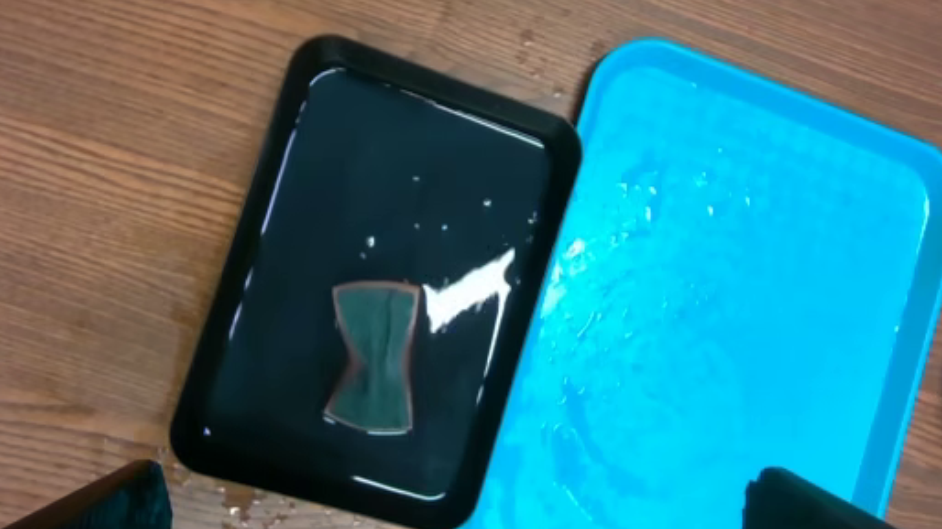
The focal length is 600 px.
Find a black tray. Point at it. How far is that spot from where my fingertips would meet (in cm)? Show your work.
Where the fingertips would meet: at (453, 493), depth ~ 9.5 cm
Black tray: at (413, 182), depth ~ 39.3 cm
Forward = object depth - fingertip depth = 39.3 - 9.5 = 29.8 cm
Right of the fingertips ~ -2.9 cm
Down from the fingertips ~ -10.0 cm
Straight-line distance = sqrt(forward**2 + right**2 + down**2) = sqrt(29.8**2 + (-2.9)**2 + (-10.0)**2) = 31.6 cm
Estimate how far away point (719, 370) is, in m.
0.423
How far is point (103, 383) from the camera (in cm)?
36.8
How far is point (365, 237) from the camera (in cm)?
38.9
